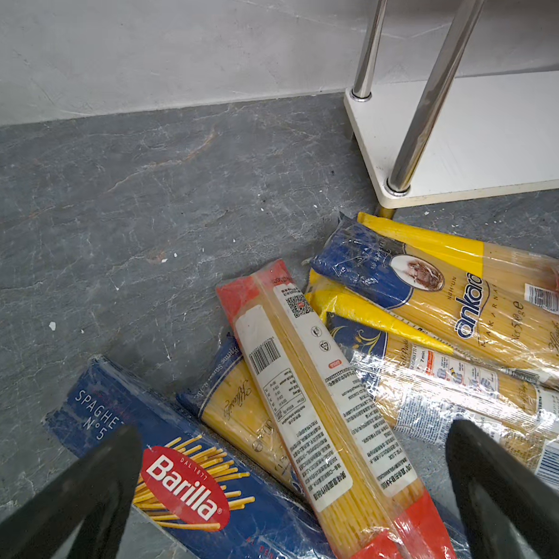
What lateral correction lines the TCP up with the Barilla box at [204, 493]? left 68 mm
what sideways move puts the gripper in line with the red-ended pack at [362, 486]? right 50 mm
Going 100 mm along the direction the fingers point: short of the Barilla box at [204, 493] still? no
In gripper-forward terms, how far away is the red-ended pack at [362, 486] from the tips? about 71 mm
